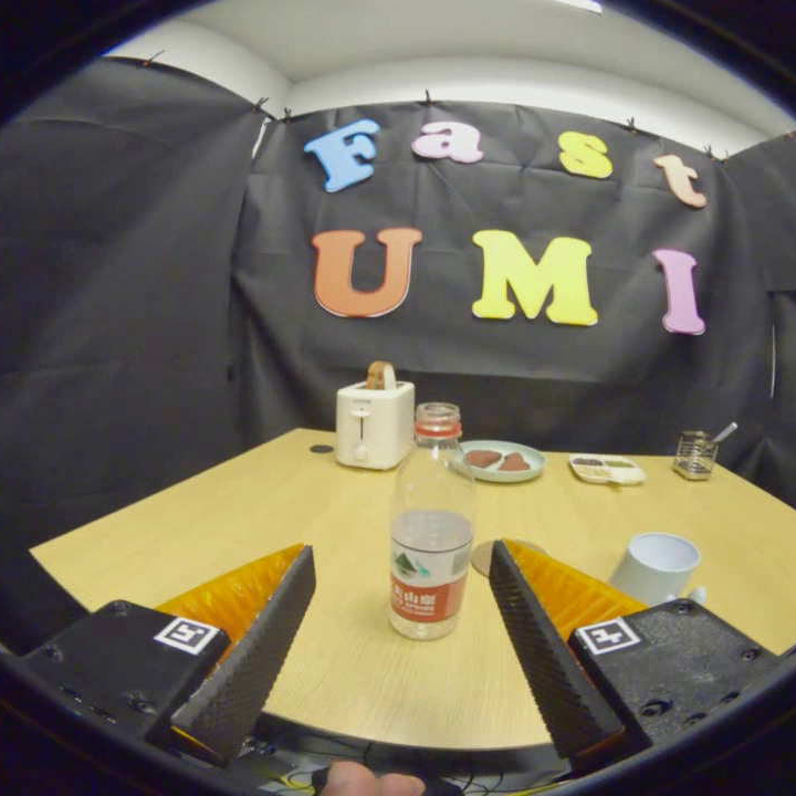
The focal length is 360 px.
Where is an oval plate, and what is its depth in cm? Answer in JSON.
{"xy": [488, 473], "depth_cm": 58.0}
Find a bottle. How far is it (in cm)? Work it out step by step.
Position in the image: (433, 490)
Endpoints: (392, 519), (472, 523)
Size in pixels = √((472 - 392)² + (523 - 519)²) = 80 px
Physical size ≈ 5.0 cm
Depth = focal length × physical size / size in pixels = 360 × 5.0 / 80 = 22.5 cm
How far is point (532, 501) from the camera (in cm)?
51.4
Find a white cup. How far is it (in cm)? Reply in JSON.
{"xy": [660, 551], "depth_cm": 23.5}
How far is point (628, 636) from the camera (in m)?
0.06
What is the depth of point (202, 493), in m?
0.48
